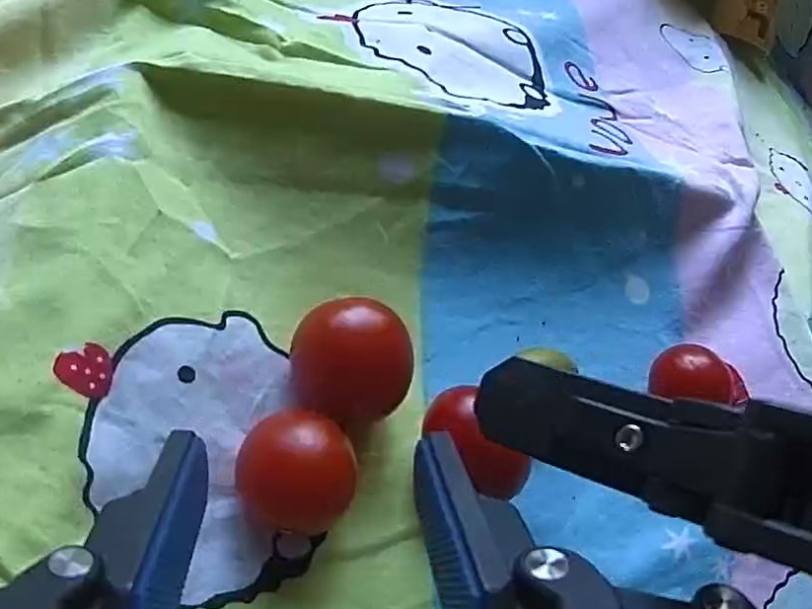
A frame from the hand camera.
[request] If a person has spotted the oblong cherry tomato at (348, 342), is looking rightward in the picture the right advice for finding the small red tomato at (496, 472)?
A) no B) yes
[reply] B)
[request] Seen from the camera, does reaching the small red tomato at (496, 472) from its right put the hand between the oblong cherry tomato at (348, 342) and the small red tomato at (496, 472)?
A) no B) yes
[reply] A)
